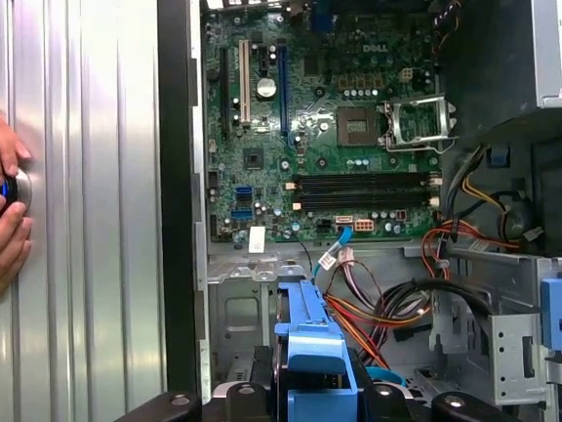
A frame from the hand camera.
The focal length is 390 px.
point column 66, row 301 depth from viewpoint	412 millimeters
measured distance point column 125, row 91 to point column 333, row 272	298 millimeters
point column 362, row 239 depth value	408 millimeters
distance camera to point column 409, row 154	407 millimeters
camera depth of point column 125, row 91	421 millimeters
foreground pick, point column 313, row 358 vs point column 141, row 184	point column 313, row 358
